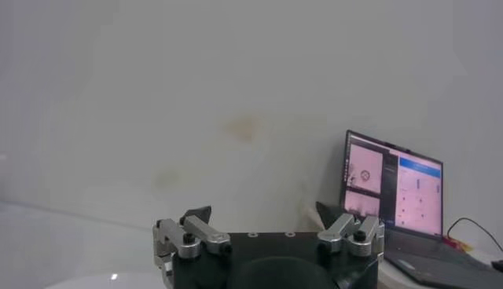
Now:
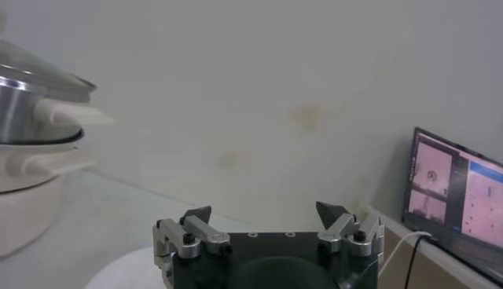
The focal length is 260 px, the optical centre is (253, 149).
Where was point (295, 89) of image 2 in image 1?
[227, 102]
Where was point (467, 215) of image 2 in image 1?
[399, 208]
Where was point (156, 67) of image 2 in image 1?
[81, 91]
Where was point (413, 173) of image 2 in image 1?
[347, 175]
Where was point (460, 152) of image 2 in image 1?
[390, 150]
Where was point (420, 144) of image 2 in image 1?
[353, 146]
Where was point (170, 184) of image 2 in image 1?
[107, 208]
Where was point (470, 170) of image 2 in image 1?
[400, 165]
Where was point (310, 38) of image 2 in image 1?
[237, 53]
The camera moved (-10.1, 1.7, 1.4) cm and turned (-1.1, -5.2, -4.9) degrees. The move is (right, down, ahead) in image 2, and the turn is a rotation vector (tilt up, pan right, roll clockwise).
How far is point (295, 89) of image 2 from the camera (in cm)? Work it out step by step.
Match in image 1: (227, 102)
Lens distortion: small
With the camera's turn undone = (227, 102) rotated by (1.1, 5.2, 4.9) degrees = (255, 96)
Shift in x = 255 - 295 = -40 px
Pixels from centre = 255 - 253 = 2 px
Depth = (focal length × move right - pixels from centre × move ahead) / shift = (260 × (-10.1) - 2 × 1.4) / (-40) = (-2626 - 2.8) / (-40) = -2628.8 / (-40) = 65.7 cm
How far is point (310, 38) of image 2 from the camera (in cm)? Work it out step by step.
Match in image 1: (237, 53)
Lens distortion: small
With the camera's turn undone = (237, 53) rotated by (1.1, 5.2, 4.9) degrees = (269, 47)
Shift in x = 269 - 310 = -41 px
Pixels from centre = 269 - 253 = 16 px
Depth = (focal length × move right - pixels from centre × move ahead) / shift = (260 × (-10.1) - 16 × 1.4) / (-41) = (-2626 - 22.4) / (-41) = -2648.4 / (-41) = 64.6 cm
